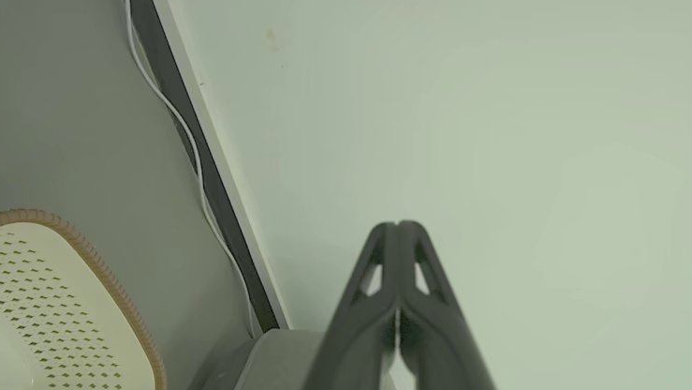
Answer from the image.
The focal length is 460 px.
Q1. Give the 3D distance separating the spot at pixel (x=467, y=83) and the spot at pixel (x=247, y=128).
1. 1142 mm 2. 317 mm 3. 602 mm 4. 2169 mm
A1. 2. 317 mm

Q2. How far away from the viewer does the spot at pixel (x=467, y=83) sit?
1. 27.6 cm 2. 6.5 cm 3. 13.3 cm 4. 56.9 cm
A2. 4. 56.9 cm

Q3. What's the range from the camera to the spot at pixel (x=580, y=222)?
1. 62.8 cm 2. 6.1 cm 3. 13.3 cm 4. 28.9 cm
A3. 1. 62.8 cm

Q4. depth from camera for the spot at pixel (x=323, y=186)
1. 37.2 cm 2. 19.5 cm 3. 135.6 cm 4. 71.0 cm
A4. 4. 71.0 cm

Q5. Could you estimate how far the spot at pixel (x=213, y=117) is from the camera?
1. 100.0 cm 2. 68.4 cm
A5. 2. 68.4 cm

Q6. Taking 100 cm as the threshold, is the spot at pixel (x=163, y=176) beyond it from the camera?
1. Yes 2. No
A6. 2. No

